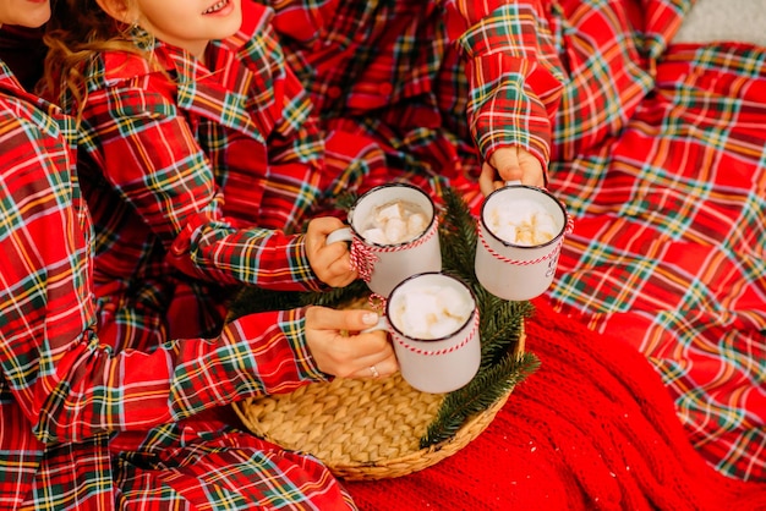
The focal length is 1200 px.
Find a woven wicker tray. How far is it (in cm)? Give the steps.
Position in the image: (361, 426)
Opposite edges: (239, 416), (483, 428)
Span in pixels = √((483 − 239)² + (428 − 416)²) = 244 px
Actual span ≈ 24.7 cm
Distance from the camera = focal length × actual span / span in pixels = 1200 × 24.7 / 244 = 121.5 cm
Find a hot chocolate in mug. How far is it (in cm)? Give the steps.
Position in the image: (433, 331)
Opposite edges: (419, 274), (448, 391)
Span in pixels = √((448 − 419)² + (391 − 274)²) = 121 px
Actual span ≈ 10.6 cm
Distance from the camera = focal length × actual span / span in pixels = 1200 × 10.6 / 121 = 105.1 cm
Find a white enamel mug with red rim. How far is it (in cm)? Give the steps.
Position in the image: (397, 254)
Opposite edges: (387, 296), (394, 183)
Span in pixels = √((394 − 387)² + (296 − 183)²) = 113 px
Actual span ≈ 10.5 cm
Distance from the camera = focal length × actual span / span in pixels = 1200 × 10.5 / 113 = 111.5 cm
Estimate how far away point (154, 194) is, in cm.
123.2
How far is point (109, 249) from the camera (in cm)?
131.2
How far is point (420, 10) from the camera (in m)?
1.515
